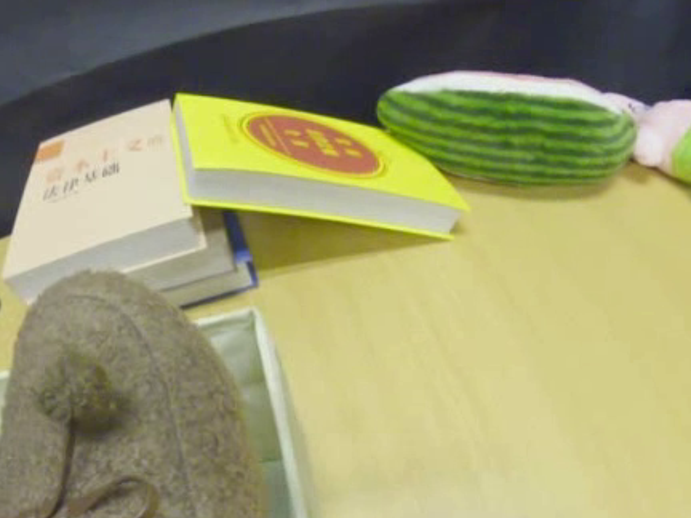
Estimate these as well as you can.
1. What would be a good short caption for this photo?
Books and plush toys on a table
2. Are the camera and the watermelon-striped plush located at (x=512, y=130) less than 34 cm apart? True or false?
False
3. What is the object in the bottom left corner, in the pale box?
A fuzzy brown item with a pom-pom
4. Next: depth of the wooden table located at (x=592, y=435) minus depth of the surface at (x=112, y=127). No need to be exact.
-21 cm
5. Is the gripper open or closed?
Can't tell, no gripper in view
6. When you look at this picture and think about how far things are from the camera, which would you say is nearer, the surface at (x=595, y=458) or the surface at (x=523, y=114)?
The surface at (x=595, y=458)
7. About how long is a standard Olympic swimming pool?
50 metres
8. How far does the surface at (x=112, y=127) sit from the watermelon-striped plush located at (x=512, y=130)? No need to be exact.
42 cm
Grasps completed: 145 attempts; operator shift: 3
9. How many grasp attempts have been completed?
145 attempts
